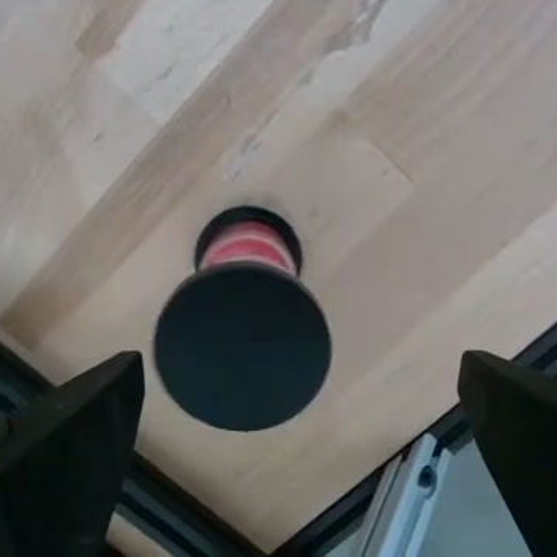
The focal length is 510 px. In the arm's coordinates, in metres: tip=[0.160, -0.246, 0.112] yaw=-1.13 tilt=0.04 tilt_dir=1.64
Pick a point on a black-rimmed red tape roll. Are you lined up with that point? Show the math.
Black-rimmed red tape roll: pixel (242, 343)
Where the gripper would land: (294, 329)
Offset right in the image ≈ -0.013 m
Offset up in the image ≈ -0.004 m
Image right, in the arm's axes = (cos(yaw), sin(yaw)) = (cos(-1.13), sin(-1.13)) = (0.427, -0.904)
Image up, in the arm's axes = (-sin(yaw), cos(yaw)) = (0.904, 0.427)
Move = offset right × image right + offset up × image up = -0.013 × (0.427, -0.904) + (-0.004) × (0.904, 0.427) = (-0.009, 0.010) m
Goal = tip + move = (0.160, -0.246) + (-0.009, 0.010) = (0.151, -0.236) m
Distance to move = √((-0.009)² + 0.010²) = 0.013 m
Lined up (within 0.02 m)? 0.013 < 0.02, so yes
